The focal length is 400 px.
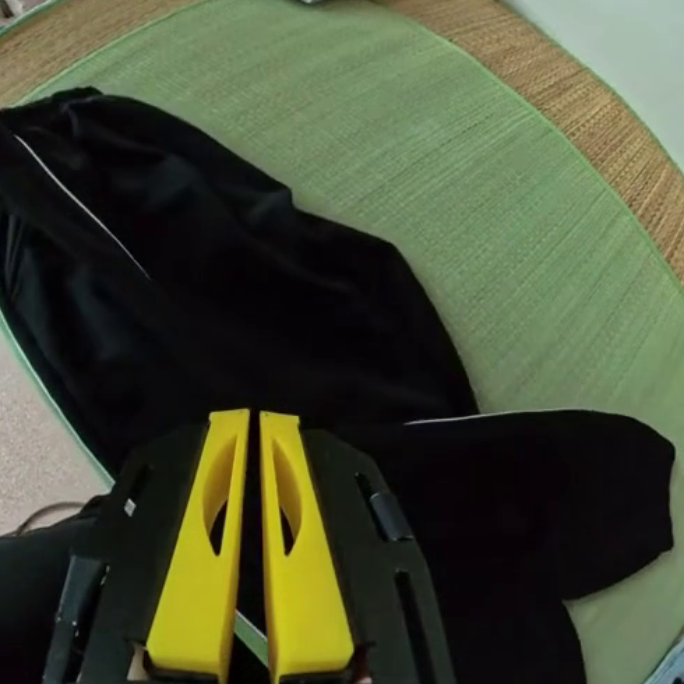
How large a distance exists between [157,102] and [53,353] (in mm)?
463

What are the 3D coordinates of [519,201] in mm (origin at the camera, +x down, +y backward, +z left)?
(-248, -652, -310)

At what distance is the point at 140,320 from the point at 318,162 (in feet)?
1.17

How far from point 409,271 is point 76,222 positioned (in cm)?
46.1

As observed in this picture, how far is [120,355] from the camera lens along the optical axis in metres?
0.43

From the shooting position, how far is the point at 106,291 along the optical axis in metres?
0.44

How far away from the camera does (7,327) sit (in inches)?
15.95

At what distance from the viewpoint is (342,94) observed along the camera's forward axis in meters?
0.65

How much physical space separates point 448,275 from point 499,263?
96 millimetres

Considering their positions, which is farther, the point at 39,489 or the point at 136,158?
the point at 39,489

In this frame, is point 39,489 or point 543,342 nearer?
point 543,342

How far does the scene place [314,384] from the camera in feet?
1.60

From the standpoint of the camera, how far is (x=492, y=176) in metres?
0.65

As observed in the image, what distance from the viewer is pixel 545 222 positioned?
25.72 inches

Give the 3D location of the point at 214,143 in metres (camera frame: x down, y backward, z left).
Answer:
(-0.307, -0.548, 0.175)

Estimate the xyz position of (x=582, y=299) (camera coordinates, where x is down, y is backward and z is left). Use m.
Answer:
(-0.088, -0.632, -0.413)

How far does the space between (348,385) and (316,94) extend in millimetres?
506

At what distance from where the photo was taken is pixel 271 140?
1.929 ft

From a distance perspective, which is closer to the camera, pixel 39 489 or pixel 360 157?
pixel 360 157

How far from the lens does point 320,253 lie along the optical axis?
1.779ft

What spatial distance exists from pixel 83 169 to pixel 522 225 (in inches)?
26.85
